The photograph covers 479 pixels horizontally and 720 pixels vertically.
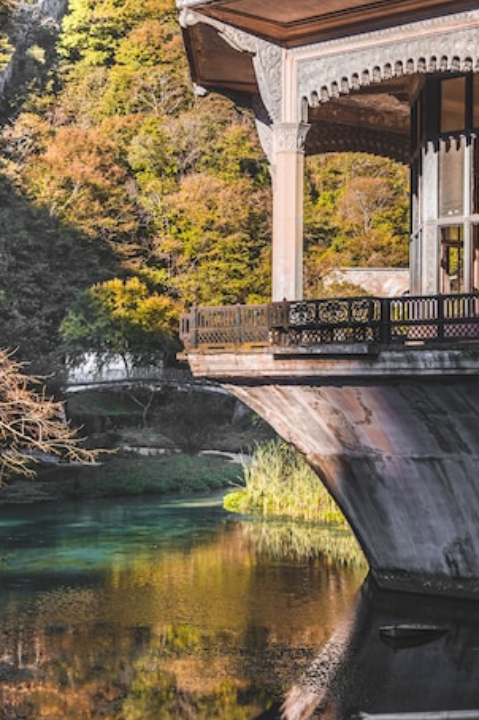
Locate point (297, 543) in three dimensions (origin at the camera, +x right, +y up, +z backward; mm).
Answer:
(1394, -4413, -31011)

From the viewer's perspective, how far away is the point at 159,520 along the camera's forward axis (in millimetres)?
35621

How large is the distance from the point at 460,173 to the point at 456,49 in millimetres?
2381

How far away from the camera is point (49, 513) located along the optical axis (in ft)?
122

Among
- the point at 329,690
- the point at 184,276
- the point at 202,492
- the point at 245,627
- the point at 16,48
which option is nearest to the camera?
the point at 329,690

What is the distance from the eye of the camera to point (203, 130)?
5514cm

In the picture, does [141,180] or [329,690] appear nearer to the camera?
[329,690]

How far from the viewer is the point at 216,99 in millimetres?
57251

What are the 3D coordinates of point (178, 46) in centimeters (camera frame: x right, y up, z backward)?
(-287, 1469, -6042)

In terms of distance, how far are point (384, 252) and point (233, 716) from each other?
117ft

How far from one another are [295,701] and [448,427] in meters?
6.16

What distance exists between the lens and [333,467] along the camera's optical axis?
75.1 feet

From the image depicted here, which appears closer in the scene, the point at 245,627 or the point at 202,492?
the point at 245,627

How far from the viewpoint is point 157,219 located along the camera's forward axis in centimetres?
5482

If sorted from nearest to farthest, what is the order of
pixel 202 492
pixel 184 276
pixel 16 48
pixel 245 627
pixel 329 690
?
pixel 329 690
pixel 245 627
pixel 202 492
pixel 184 276
pixel 16 48

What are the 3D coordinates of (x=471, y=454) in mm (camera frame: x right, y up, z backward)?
(3751, -1524, -20858)

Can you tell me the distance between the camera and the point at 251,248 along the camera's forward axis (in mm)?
50800

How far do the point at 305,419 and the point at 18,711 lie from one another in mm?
8311

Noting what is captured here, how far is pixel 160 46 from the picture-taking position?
6153 centimetres

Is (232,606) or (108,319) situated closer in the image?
(232,606)

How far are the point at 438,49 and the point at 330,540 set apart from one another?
13695 millimetres

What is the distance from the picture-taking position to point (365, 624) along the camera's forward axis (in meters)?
21.2

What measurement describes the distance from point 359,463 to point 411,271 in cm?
493
